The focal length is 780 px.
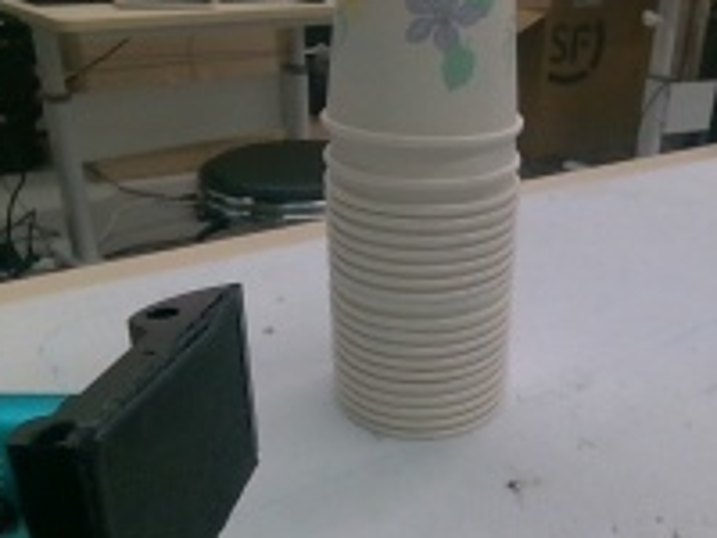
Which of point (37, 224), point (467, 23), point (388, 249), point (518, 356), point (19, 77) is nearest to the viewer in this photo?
point (467, 23)

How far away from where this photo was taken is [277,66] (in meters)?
2.075

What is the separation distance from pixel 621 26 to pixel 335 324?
2.587 meters

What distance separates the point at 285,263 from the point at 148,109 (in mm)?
1526

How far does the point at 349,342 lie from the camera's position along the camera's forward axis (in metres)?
0.297

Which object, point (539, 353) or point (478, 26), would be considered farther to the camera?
point (539, 353)

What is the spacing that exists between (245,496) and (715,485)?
0.551 feet

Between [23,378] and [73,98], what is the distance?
1542 millimetres

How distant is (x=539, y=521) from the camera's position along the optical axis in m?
0.252

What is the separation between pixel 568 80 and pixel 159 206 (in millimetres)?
1373

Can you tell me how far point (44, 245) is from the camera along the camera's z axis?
2030mm

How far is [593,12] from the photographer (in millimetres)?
2522

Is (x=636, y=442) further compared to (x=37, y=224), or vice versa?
(x=37, y=224)

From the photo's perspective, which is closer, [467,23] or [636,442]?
[467,23]

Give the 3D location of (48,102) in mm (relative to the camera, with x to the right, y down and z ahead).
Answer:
(-620, -336, 1717)

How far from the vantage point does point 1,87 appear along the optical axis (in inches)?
100.73

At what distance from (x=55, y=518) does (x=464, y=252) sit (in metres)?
0.213

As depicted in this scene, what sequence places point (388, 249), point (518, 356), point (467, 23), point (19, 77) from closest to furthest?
point (467, 23), point (388, 249), point (518, 356), point (19, 77)

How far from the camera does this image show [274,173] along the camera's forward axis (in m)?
1.292

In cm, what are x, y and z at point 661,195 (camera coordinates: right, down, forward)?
(22.8, -5.6, 56.3)

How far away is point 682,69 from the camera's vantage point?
227.1 centimetres

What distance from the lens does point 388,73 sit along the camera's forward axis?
0.249 metres

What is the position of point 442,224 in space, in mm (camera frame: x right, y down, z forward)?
(29, -15, 264)
